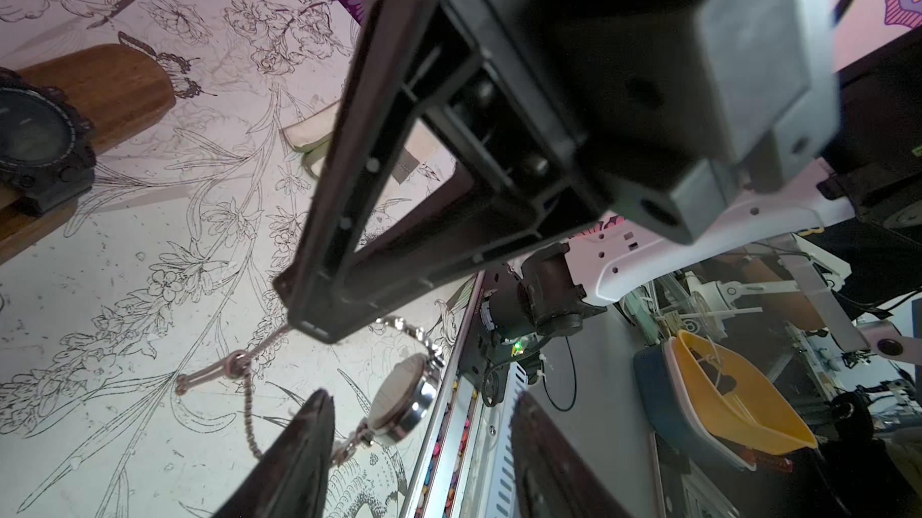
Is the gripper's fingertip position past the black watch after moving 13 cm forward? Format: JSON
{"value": true}
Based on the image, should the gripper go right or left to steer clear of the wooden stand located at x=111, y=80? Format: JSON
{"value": "right"}
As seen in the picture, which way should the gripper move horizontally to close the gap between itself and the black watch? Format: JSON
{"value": "left"}
